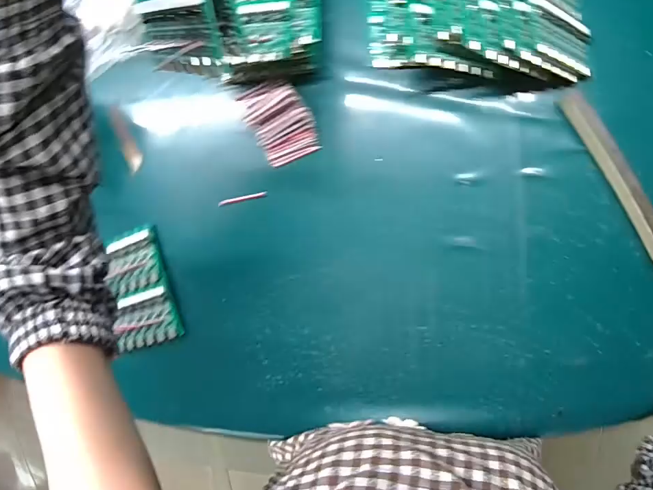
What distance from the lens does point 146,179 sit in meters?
0.439

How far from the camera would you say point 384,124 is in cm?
39.0

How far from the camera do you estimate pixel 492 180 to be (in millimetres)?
376

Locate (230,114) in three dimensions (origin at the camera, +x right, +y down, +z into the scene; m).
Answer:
(-0.103, -0.135, 0.418)

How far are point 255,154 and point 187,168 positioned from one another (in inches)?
3.13

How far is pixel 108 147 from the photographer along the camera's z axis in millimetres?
446

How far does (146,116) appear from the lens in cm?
43.8

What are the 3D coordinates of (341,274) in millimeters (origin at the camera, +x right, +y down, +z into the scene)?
(14, 28, 409)

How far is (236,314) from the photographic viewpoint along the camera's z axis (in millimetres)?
426

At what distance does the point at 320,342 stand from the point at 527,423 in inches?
9.23

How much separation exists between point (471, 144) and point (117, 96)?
0.411m

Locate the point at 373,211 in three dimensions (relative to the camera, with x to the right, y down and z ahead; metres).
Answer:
(0.045, -0.032, 0.399)

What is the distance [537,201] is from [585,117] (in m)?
0.098

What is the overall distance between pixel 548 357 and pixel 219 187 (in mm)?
378

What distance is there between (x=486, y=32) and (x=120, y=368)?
1.717ft

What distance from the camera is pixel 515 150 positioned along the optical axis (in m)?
0.369

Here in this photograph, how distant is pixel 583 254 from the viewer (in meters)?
0.357

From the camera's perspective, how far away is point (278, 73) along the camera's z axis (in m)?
0.398
